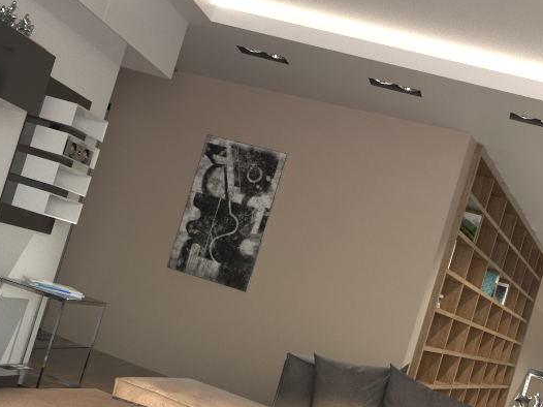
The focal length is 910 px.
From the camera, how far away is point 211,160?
7.62m

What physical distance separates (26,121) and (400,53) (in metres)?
2.28

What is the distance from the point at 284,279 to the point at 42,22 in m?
2.94

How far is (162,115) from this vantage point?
7916 millimetres

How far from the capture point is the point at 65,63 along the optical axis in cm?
555

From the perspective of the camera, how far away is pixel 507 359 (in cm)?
1207

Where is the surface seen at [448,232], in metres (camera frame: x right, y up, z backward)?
(1.37, -0.23, -7.01)

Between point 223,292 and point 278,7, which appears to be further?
point 223,292

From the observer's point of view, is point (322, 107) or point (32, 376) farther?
point (322, 107)

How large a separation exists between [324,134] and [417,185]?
884 millimetres

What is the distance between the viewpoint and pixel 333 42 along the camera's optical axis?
18.9 ft

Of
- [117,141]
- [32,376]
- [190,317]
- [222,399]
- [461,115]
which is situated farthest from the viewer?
[117,141]

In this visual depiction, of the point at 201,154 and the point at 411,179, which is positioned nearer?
the point at 411,179

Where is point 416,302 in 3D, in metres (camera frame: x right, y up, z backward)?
(1.09, -0.74, -6.78)

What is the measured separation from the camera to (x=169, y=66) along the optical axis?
6.07 meters

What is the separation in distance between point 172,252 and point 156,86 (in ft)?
4.90

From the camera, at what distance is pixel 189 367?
7373 mm

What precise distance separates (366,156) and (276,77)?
3.07ft

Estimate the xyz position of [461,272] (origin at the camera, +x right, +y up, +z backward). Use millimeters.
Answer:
(1672, -603, -7928)

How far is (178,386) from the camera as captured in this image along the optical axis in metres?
4.20

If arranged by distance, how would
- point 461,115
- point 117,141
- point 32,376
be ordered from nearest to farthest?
point 32,376
point 461,115
point 117,141

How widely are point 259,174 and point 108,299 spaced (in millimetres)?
1708

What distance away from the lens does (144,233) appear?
7.76m
